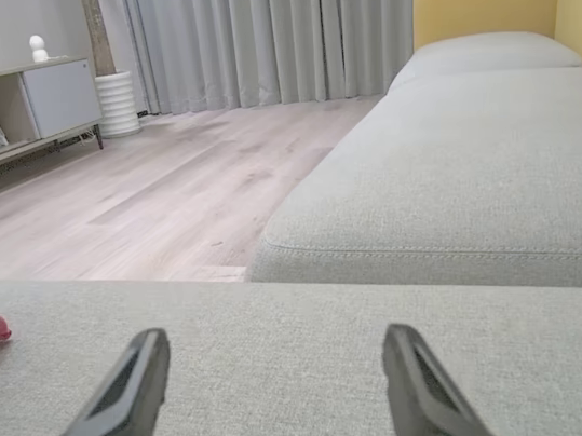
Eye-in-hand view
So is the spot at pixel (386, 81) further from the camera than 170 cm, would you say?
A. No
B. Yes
B.
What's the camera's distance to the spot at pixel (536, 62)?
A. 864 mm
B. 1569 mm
B.
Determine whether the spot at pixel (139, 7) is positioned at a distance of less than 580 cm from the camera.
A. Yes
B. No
A.
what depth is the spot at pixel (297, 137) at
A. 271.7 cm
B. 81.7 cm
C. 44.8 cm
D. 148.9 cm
A.
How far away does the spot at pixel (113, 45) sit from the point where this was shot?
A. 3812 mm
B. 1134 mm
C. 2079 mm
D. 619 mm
A.
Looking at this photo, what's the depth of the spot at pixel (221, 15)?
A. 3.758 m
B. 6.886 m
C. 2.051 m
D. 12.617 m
A.
